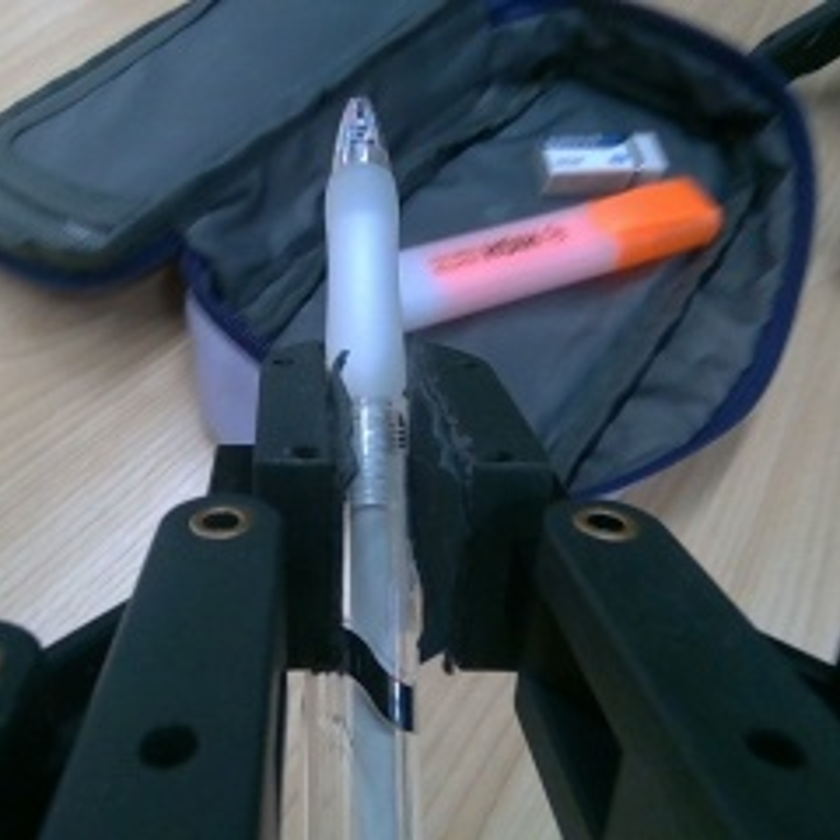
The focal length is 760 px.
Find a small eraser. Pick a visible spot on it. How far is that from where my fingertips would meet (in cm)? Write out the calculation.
Where the fingertips would meet: pixel (389, 433), depth ≈ 11.2 cm
Small eraser: pixel (593, 166), depth ≈ 26.0 cm
Forward = object depth - fingertip depth = 26.0 - 11.2 = 14.8 cm
Right of the fingertips ≈ 8.3 cm
Down from the fingertips ≈ -8.9 cm
Straight-line distance = sqrt(forward^2 + right^2 + down^2) = sqrt(14.8^2 + 8.3^2 + (-8.9)^2) = 19.2 cm
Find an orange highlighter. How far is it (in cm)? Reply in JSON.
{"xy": [477, 271], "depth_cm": 22.7}
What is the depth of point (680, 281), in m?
0.24
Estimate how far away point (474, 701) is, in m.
0.19
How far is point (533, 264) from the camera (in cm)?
23.1
